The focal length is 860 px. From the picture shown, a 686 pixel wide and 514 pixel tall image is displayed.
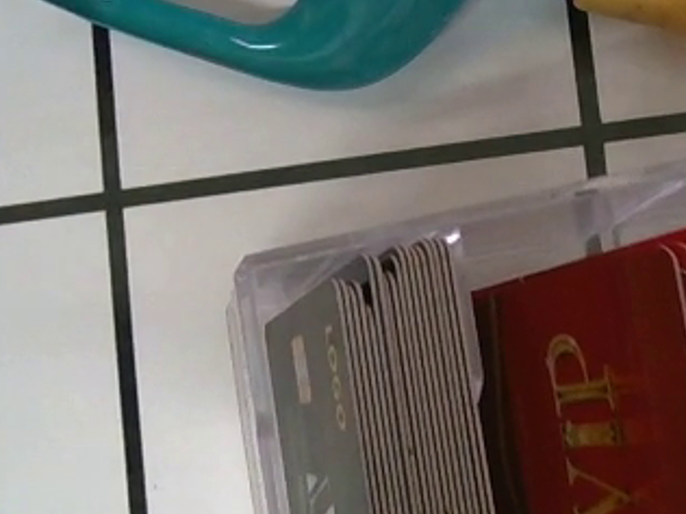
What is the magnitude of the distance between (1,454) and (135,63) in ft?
0.29

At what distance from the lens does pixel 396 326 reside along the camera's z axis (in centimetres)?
11.3

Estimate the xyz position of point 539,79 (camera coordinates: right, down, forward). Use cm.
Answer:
(3.9, -3.5, 17.0)

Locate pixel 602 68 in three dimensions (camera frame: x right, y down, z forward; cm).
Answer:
(5.1, -3.7, 16.8)

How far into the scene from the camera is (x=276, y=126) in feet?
0.59

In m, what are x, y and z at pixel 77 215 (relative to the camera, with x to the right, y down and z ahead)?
(-0.056, -0.008, 0.188)

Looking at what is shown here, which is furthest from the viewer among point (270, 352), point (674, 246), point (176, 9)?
point (176, 9)

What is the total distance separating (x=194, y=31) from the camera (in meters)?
0.18

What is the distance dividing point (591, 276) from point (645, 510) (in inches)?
1.22

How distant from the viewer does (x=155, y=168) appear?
0.608ft

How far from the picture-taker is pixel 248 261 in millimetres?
178

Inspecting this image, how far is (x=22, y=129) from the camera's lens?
19.3 centimetres

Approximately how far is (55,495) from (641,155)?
0.452 feet

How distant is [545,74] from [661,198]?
0.03 meters

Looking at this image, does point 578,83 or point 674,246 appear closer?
point 674,246

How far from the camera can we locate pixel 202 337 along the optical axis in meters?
0.18

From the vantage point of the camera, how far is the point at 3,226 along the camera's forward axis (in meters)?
0.19

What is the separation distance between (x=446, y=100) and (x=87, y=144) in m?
0.08

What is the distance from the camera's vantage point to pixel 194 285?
7.09 inches

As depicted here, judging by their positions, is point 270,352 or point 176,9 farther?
point 176,9

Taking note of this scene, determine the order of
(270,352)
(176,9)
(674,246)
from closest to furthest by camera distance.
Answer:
(674,246), (270,352), (176,9)

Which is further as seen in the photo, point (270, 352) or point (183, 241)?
point (183, 241)
